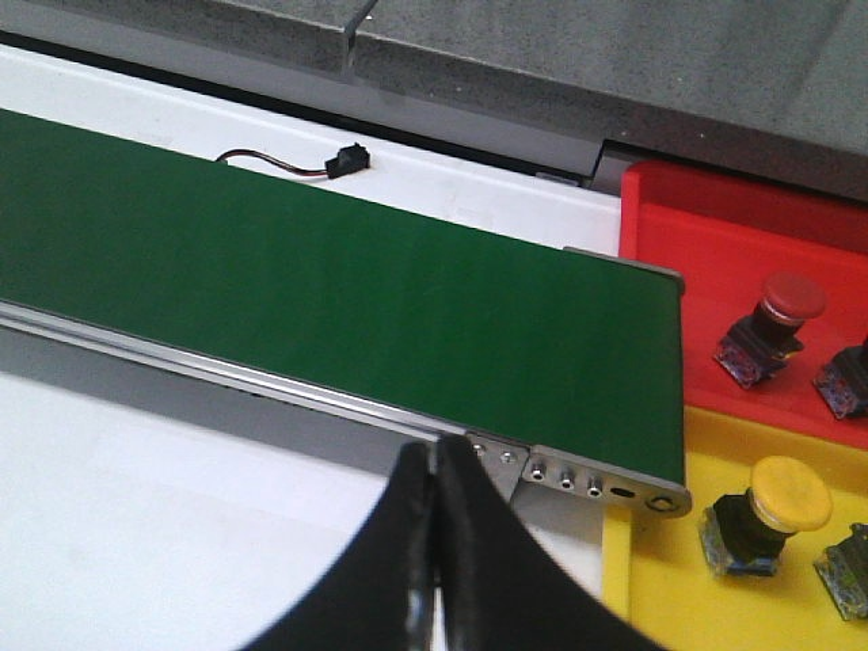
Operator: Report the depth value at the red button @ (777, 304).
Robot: About 16.1 inches.
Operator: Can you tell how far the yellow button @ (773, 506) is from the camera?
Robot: Depth: 12.5 inches.
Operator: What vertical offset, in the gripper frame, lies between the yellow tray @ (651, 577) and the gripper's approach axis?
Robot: Move 7.5 inches down.
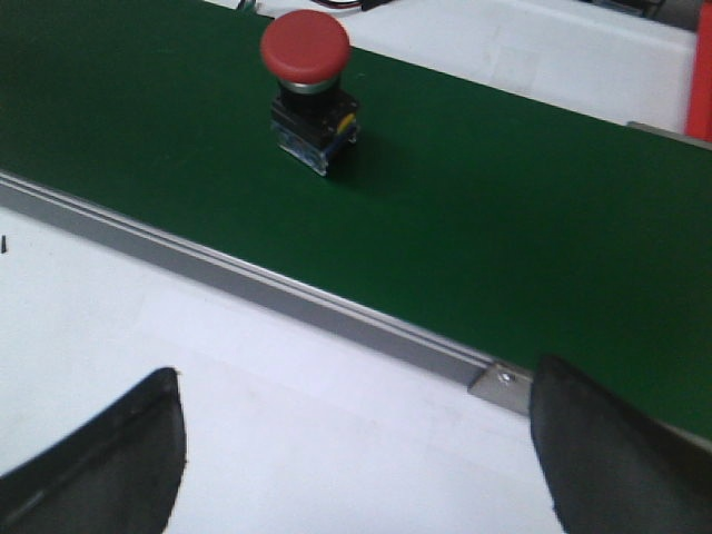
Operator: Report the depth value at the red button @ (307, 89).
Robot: About 9.0 inches.
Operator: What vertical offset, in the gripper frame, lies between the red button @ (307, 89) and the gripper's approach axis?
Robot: Move 2.2 inches up.
